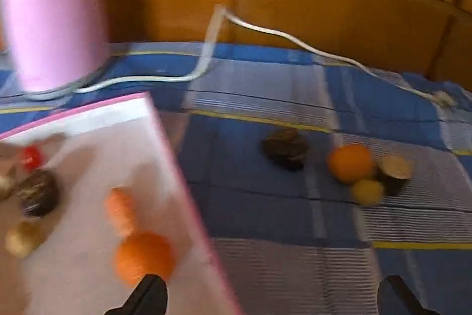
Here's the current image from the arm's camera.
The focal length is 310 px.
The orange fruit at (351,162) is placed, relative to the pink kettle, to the right in this shot.
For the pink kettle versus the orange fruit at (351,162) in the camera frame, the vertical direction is up.
